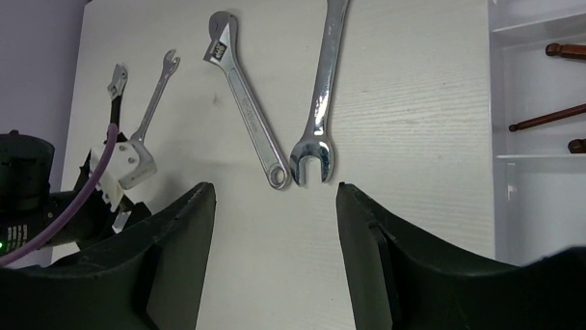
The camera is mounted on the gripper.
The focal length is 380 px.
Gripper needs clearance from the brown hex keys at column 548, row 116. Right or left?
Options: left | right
left
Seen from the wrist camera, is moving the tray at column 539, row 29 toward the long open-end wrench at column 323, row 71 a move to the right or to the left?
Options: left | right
left
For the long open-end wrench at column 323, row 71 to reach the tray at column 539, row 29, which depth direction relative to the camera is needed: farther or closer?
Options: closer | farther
closer
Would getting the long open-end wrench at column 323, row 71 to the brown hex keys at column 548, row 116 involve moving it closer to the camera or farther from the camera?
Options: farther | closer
closer
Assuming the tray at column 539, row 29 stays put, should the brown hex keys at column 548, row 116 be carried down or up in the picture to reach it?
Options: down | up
up
